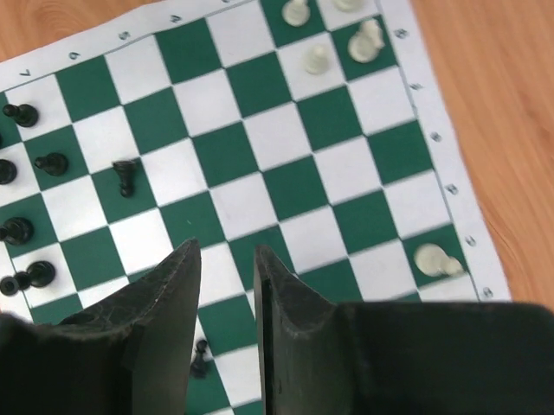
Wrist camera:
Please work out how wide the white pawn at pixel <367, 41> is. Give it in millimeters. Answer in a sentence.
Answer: For the white pawn at pixel <367, 41>, the width is 19 mm.
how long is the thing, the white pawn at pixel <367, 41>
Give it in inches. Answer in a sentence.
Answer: The longest measurement of the white pawn at pixel <367, 41> is around 1.1 in.
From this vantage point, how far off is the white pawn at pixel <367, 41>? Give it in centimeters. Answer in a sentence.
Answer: The white pawn at pixel <367, 41> lies at roughly 24.1 cm from the camera.
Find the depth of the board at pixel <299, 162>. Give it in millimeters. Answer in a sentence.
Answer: The board at pixel <299, 162> is at a depth of 251 mm.
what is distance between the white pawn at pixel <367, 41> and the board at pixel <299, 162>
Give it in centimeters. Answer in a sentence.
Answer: From the white pawn at pixel <367, 41> to the board at pixel <299, 162> it is 9.0 cm.
